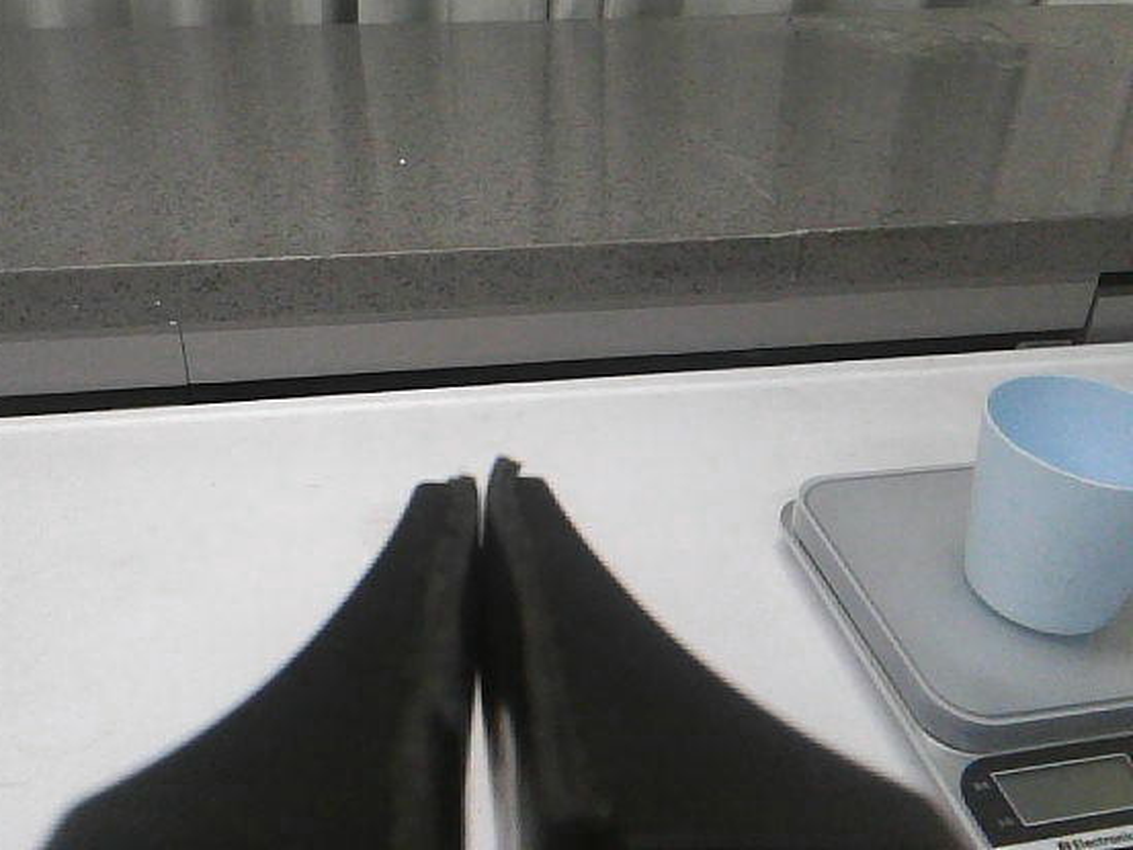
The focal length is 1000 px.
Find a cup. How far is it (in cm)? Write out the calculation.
Location: (1047, 543)
Edges: (1048, 377), (1048, 631)
Span in the image = 631 − 377 = 254 px
Real span ≈ 9.9 cm
Distance from the camera = focal length × real span / span in the image = 1000 × 9.9 / 254 = 39.0 cm
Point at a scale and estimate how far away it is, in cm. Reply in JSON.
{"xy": [1017, 715], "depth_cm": 36.9}
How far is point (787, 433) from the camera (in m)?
0.59
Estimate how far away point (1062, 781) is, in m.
0.36
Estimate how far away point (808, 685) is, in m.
0.42
